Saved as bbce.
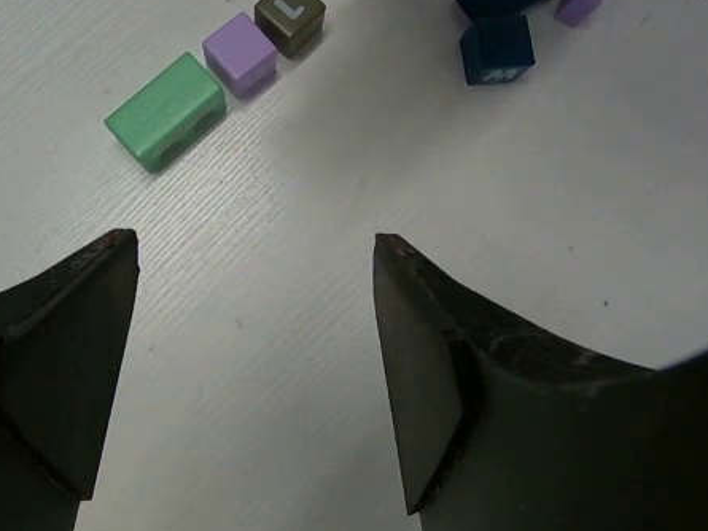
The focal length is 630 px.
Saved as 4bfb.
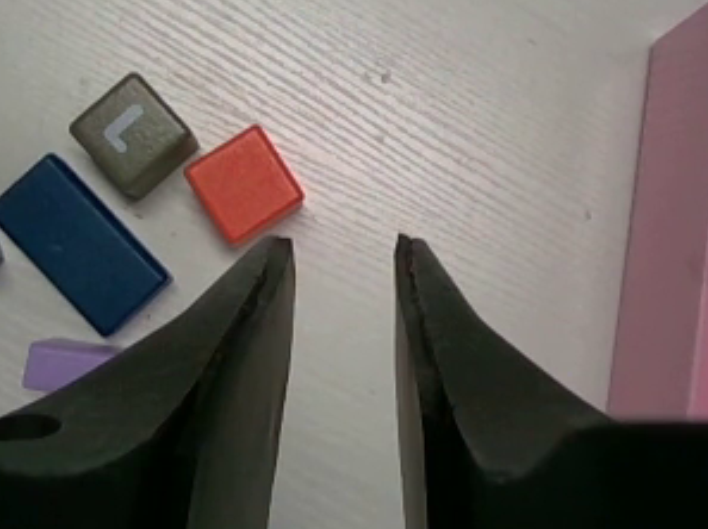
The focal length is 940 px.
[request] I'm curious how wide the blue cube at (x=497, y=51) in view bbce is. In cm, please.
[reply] 4 centimeters
